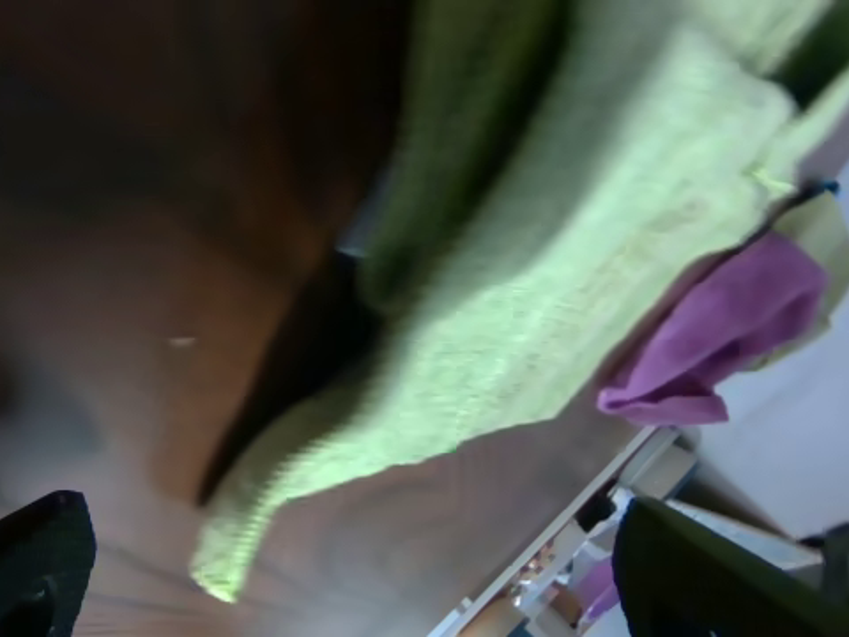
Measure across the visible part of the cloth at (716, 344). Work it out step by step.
True size ≈ 18.7 cm
Opposite edges: (646, 423), (802, 250)
Apparent size = √((802 - 646)² + (423 - 250)²) = 233 px
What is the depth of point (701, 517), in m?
1.37
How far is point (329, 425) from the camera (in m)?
0.14
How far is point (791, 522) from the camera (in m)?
1.24
